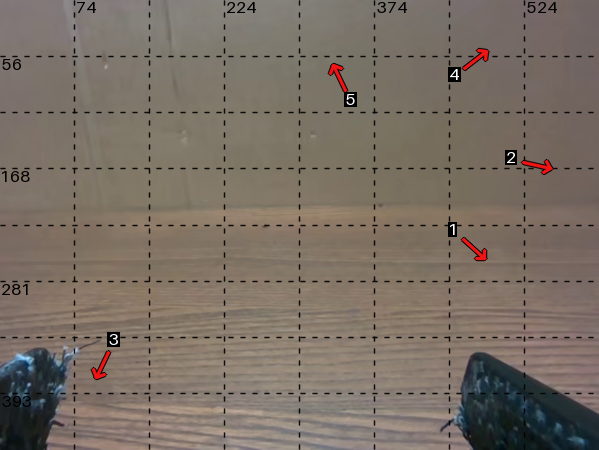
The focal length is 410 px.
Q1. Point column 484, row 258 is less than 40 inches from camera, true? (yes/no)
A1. Yes.

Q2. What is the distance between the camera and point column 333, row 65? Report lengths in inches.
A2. 21.8 inches.

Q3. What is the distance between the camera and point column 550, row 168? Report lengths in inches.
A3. 24.1 inches.

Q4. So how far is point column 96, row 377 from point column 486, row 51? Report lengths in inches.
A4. 23.1 inches.

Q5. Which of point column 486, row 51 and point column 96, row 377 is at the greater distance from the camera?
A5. Point column 486, row 51.

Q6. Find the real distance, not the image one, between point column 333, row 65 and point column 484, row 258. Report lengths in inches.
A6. 12.3 inches.

